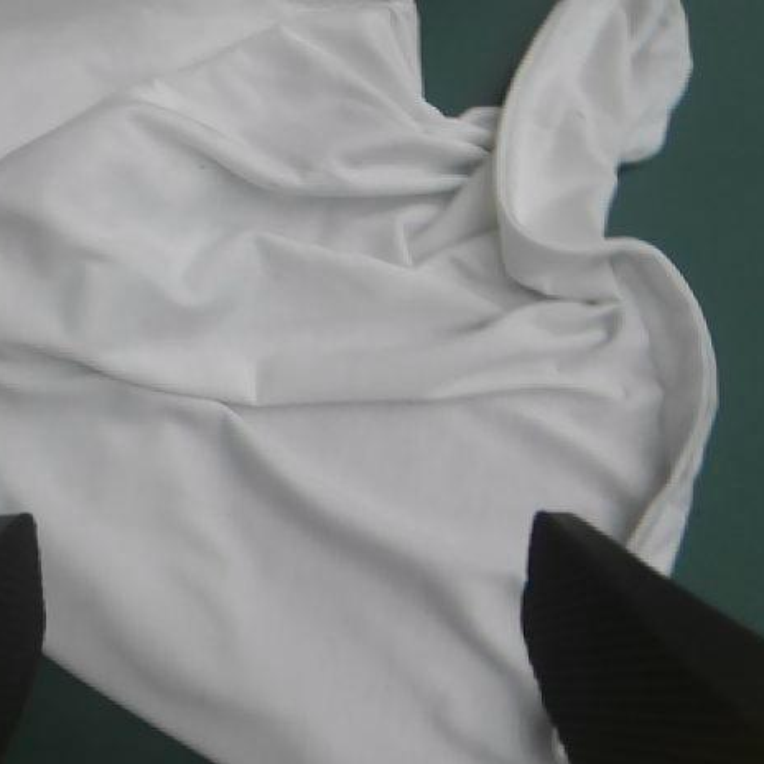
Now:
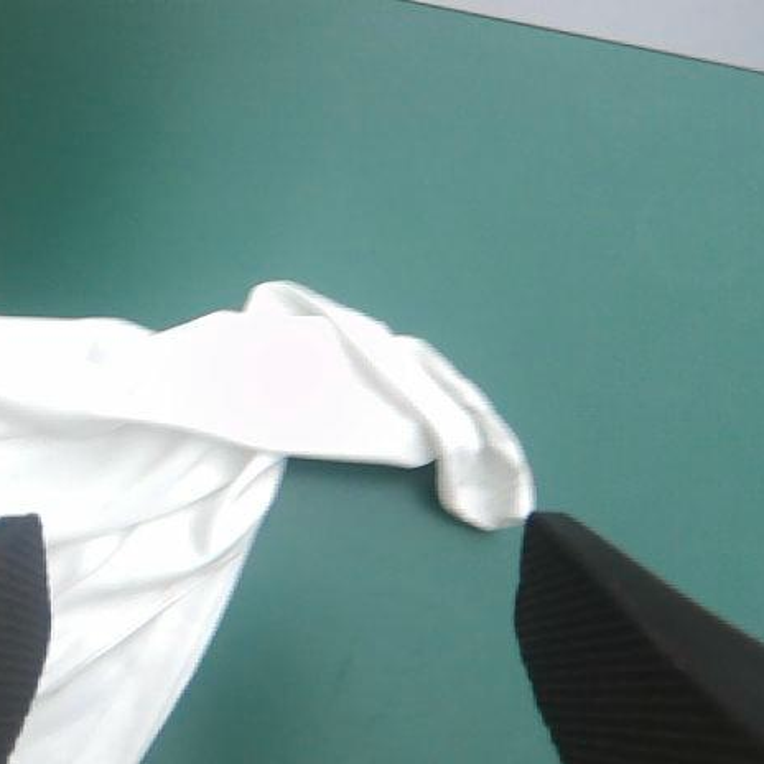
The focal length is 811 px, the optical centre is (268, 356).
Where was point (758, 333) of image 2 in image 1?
out of view
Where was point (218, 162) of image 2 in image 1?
out of view
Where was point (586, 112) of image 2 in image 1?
out of view
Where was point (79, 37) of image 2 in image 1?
out of view
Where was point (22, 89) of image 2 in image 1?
out of view
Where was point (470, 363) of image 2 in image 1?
out of view
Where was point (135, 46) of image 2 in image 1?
out of view
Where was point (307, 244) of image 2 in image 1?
out of view
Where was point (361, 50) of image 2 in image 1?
out of view
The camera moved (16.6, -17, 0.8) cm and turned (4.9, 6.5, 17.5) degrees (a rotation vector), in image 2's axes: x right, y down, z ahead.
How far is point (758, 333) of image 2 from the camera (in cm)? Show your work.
Same point in image 1: out of view, so can't triangulate
Depth by eye ~ 44.7 cm
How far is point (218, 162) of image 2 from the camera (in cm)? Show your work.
Same point in image 1: out of view, so can't triangulate
Depth by eye ~ 45.6 cm
